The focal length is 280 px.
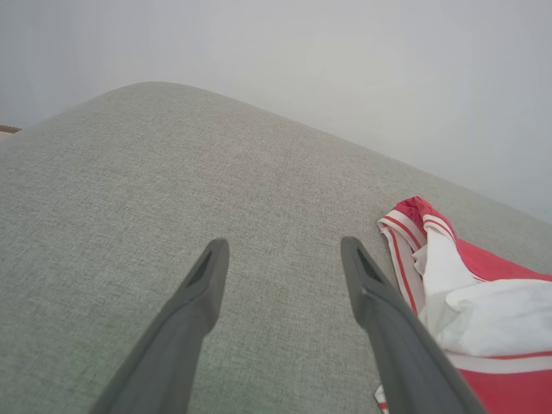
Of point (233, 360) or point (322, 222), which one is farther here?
point (322, 222)

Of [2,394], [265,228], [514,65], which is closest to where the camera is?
[2,394]

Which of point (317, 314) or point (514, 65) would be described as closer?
point (317, 314)

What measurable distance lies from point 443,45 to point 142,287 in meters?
0.569

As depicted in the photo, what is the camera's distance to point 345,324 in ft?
0.601

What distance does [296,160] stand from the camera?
0.300 metres

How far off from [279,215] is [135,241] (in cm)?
10.8

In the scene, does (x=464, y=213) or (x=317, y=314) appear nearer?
(x=317, y=314)

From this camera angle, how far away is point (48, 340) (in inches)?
5.87

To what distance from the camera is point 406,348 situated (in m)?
0.061

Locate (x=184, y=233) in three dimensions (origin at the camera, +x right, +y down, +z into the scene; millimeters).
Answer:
(-66, 19, 208)

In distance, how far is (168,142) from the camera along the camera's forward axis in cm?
28.5

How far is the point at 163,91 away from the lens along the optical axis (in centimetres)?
38.0

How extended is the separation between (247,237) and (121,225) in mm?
90

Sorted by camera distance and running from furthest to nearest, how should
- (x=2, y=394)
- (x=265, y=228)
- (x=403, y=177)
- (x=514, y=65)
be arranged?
1. (x=514, y=65)
2. (x=403, y=177)
3. (x=265, y=228)
4. (x=2, y=394)

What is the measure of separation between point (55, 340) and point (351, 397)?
0.163m

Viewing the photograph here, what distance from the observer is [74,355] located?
147mm

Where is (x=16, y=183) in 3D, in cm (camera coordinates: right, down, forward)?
(-20.0, -1.8, 21.8)

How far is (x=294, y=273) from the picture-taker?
0.200 m

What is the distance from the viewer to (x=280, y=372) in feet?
0.525

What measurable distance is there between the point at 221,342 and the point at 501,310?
16.5 centimetres

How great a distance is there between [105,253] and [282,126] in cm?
24.6

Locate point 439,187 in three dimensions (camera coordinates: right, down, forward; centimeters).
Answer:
(19.1, -2.3, 32.0)
